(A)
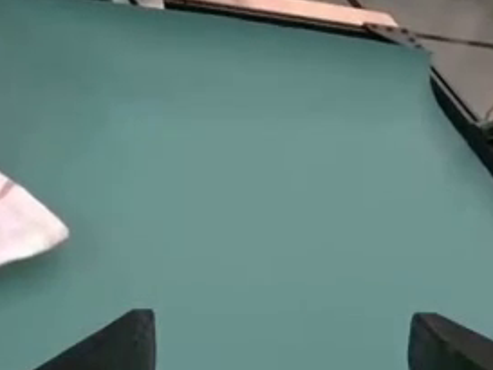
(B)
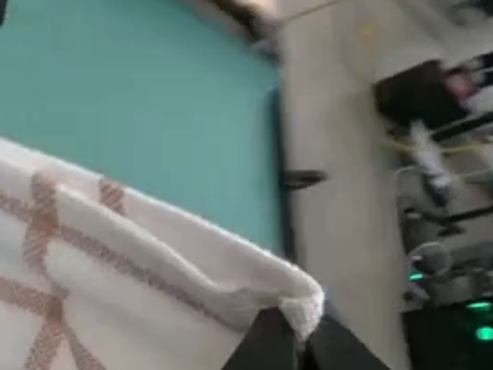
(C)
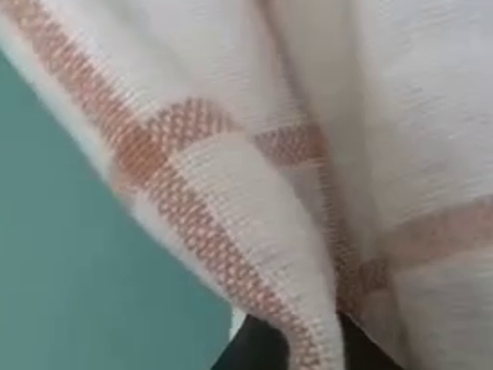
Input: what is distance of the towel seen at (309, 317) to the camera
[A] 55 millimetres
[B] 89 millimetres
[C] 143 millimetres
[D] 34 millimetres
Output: [B] 89 millimetres
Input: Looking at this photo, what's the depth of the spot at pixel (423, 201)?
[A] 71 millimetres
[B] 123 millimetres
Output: [B] 123 millimetres
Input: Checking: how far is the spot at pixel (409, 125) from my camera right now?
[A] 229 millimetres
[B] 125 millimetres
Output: [B] 125 millimetres
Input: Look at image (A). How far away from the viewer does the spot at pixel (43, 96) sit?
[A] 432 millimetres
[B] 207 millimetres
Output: [A] 432 millimetres
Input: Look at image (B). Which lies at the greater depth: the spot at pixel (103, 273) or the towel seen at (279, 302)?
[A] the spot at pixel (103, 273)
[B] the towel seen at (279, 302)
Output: [A] the spot at pixel (103, 273)
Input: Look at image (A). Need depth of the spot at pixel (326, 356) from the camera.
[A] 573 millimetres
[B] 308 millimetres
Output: [B] 308 millimetres
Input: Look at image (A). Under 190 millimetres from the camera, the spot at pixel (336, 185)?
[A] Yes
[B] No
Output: [B] No
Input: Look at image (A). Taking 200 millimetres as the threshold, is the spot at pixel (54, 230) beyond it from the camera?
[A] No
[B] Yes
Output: [B] Yes
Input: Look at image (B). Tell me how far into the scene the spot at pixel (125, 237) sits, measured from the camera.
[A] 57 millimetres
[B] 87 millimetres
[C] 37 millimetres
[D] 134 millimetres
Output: [D] 134 millimetres
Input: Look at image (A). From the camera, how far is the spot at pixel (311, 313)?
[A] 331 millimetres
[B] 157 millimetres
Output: [A] 331 millimetres
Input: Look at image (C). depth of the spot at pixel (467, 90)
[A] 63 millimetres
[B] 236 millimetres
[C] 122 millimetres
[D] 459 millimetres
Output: [C] 122 millimetres
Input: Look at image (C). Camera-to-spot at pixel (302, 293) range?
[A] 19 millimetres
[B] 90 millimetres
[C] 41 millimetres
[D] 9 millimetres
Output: [B] 90 millimetres
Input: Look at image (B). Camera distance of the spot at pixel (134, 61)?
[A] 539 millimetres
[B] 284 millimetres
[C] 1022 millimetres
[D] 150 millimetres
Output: [A] 539 millimetres
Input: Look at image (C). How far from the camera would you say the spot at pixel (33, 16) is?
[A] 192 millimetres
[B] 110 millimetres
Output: [B] 110 millimetres
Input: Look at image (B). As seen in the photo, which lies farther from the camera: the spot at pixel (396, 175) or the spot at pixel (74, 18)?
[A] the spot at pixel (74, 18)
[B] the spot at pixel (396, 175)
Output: [B] the spot at pixel (396, 175)
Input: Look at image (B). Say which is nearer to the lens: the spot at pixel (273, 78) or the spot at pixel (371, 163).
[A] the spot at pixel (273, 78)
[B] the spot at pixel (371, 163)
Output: [A] the spot at pixel (273, 78)
